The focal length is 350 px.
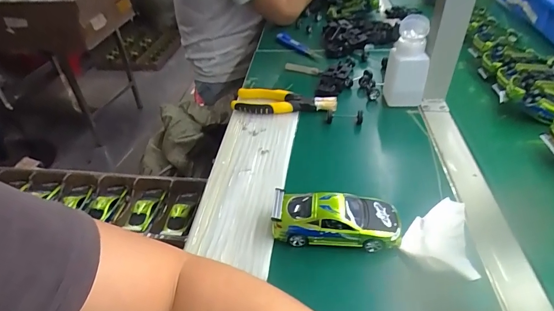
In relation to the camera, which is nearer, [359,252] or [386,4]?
[359,252]

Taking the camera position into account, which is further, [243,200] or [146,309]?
[243,200]

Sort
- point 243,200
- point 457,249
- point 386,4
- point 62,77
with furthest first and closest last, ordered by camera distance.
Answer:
point 62,77, point 386,4, point 243,200, point 457,249

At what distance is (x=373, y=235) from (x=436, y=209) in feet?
0.307

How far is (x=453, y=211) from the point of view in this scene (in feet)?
1.254

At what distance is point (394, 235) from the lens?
346 millimetres

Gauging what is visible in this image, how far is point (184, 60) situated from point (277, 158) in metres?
2.231

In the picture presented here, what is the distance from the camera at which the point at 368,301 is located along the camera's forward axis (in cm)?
36.6

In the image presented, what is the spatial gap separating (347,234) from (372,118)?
0.249m

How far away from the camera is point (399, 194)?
2.019 ft

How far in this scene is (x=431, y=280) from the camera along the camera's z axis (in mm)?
345

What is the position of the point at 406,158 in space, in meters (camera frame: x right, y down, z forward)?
(0.210, 0.006, 0.570)

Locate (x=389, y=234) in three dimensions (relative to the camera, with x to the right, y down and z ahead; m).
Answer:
(0.109, 0.077, 0.343)

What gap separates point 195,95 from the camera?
1.183 metres

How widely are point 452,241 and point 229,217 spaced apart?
0.240 metres

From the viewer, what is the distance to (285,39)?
0.811m

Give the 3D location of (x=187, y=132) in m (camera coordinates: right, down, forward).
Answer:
(-0.218, -0.056, 0.853)

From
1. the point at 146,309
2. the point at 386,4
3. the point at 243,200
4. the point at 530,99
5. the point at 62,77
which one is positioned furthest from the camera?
the point at 62,77

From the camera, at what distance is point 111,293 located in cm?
22.8

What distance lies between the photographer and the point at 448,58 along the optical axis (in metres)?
0.527

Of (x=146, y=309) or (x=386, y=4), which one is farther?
(x=386, y=4)

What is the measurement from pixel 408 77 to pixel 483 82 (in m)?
0.209

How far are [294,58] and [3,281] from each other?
0.710 m
